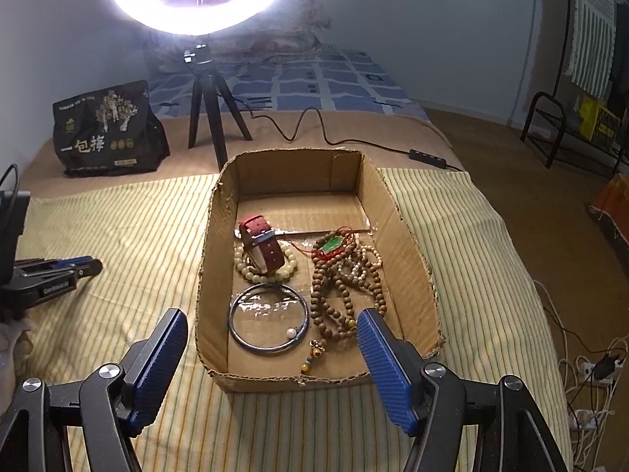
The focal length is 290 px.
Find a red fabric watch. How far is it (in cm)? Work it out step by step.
Location: (258, 236)
Edge pixels: (250, 216), (272, 273)
Apparent size = √((272 - 250)² + (273 - 216)²) = 61 px
Physical size ≈ 5.5 cm
Depth = focal length × physical size / apparent size = 290 × 5.5 / 61 = 26.1 cm
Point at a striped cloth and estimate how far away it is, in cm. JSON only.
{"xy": [305, 462], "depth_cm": 16.5}
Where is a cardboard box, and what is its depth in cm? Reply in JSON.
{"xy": [308, 193], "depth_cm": 37.1}
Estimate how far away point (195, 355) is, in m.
0.233
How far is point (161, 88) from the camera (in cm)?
89.2
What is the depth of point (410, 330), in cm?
21.7
